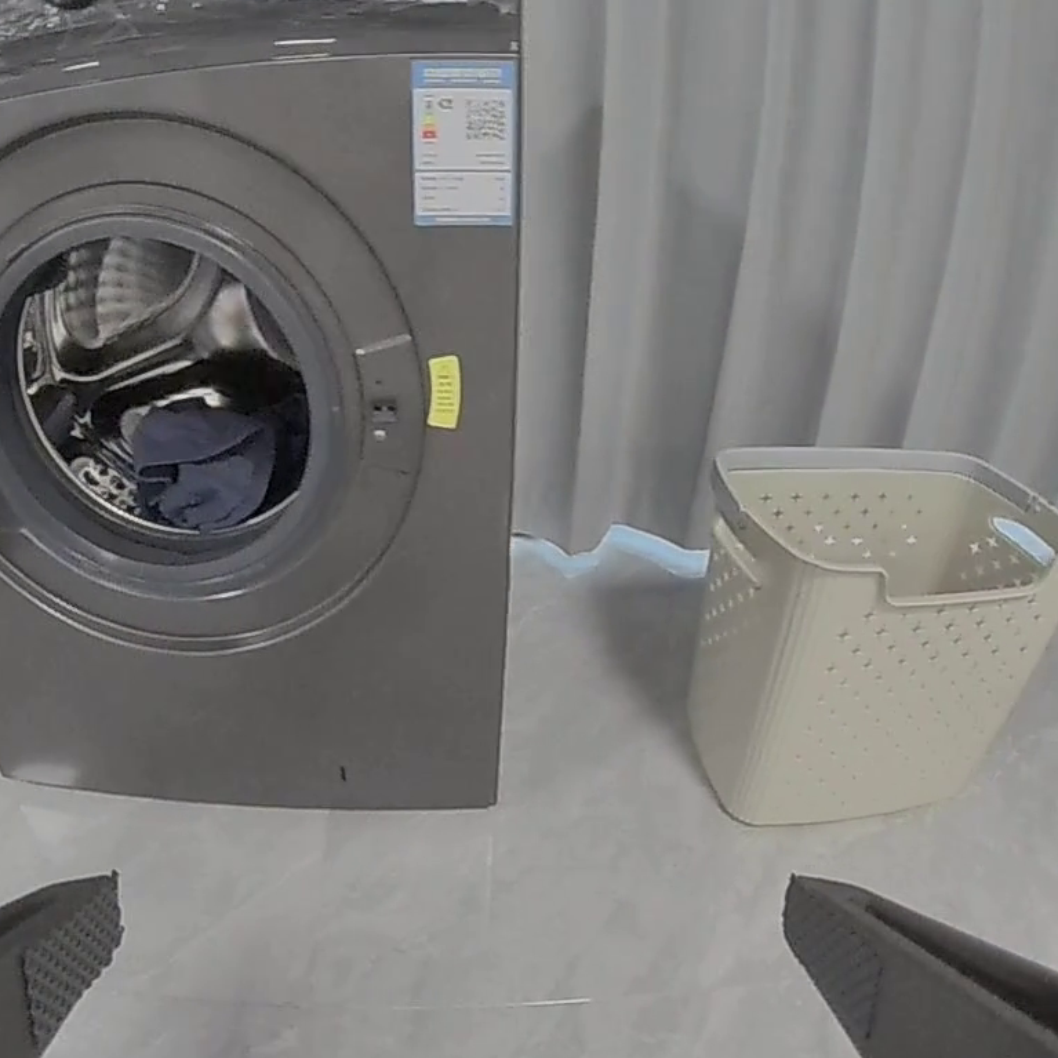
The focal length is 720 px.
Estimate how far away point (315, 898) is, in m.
0.677
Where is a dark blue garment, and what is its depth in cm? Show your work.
Pixel: (206, 462)
Edges: (138, 468), (273, 468)
Span in pixels = 273 - 138 = 135 px
True span ≈ 13.6 cm
Distance = focal length * true span / span in pixels = 720 * 13.6 / 135 = 72.5 cm
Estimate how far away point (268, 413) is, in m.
0.741
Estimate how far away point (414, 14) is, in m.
0.403
